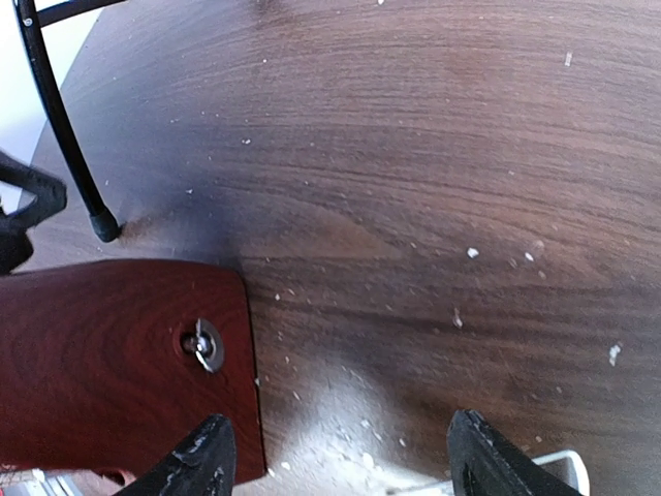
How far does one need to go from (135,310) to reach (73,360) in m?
0.030

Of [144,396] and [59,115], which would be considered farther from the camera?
[59,115]

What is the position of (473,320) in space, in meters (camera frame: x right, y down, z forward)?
(0.050, 0.027, 0.118)

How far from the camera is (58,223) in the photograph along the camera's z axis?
11.49 inches

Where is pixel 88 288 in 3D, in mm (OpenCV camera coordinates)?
(-88, 16, 104)

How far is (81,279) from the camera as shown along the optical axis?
105mm

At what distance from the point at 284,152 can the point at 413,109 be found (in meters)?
0.066

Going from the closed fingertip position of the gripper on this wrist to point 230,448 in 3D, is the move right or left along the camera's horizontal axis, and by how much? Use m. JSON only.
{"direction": "left", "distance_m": 0.033}

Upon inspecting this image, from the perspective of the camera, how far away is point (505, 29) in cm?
13.3

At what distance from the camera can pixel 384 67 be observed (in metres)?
0.156

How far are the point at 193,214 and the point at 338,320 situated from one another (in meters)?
0.108

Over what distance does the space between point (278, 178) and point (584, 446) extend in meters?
0.176

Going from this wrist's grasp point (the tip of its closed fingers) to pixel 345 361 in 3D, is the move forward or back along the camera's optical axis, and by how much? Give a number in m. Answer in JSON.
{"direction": "forward", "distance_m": 0.043}

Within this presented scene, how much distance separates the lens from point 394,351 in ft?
0.419

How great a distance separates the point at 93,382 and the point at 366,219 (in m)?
0.121

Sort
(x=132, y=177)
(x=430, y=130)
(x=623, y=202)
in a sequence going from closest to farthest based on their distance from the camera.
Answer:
(x=623, y=202)
(x=430, y=130)
(x=132, y=177)

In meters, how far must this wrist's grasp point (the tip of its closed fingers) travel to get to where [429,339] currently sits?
0.050

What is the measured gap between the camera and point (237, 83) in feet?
0.658

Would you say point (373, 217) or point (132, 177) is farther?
point (132, 177)

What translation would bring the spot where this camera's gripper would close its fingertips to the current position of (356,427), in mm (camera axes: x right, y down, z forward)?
(7, 18, 35)

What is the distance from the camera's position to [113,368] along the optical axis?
0.099m

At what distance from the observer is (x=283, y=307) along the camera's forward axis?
0.152 metres

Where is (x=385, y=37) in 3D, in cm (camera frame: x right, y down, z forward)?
(2.6, -10.8, 16.0)

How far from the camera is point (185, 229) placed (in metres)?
0.191

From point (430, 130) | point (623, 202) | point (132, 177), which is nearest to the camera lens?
point (623, 202)

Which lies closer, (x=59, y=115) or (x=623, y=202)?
(x=623, y=202)

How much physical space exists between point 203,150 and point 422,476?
0.672 feet
